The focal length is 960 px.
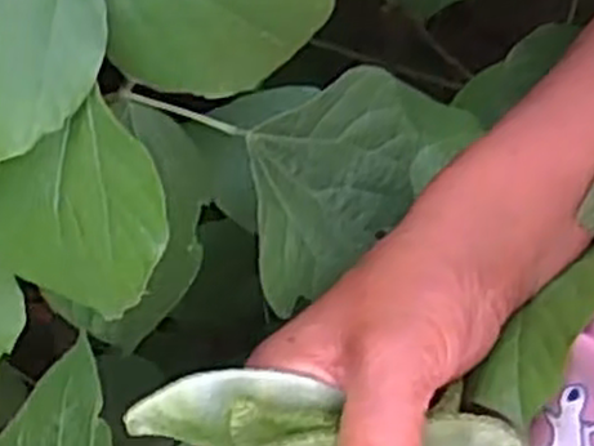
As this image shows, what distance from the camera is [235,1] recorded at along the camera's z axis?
0.713ft

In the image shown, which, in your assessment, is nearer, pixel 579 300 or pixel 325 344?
pixel 325 344

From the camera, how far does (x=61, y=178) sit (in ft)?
0.690

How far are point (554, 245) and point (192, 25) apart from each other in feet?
0.640

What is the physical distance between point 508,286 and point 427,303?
0.055 m

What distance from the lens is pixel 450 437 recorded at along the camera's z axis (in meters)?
0.319

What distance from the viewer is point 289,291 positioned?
344 millimetres

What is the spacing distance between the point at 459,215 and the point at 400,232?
0.85 inches

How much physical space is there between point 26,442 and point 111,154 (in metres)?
0.160

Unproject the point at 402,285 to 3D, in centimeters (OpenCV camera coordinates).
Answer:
(3.4, 2.0, 31.1)

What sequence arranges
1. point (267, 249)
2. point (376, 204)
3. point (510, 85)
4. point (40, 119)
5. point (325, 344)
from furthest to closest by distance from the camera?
point (510, 85), point (376, 204), point (267, 249), point (325, 344), point (40, 119)

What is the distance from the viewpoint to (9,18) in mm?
195

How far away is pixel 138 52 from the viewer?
0.726 ft

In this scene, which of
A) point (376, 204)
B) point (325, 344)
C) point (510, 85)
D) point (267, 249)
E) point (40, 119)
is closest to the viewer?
point (40, 119)

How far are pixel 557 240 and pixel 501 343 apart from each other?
44 millimetres

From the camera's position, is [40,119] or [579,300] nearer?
[40,119]

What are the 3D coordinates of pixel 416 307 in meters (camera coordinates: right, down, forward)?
(0.037, 0.027, 0.304)

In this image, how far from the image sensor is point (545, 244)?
36.0 cm

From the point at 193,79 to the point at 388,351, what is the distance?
111 millimetres

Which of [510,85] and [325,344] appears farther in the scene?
[510,85]

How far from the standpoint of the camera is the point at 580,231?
1.198 ft

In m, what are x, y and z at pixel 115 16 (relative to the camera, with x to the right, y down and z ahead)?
(-0.041, -0.046, 0.214)

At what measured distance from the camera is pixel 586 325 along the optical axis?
0.333m
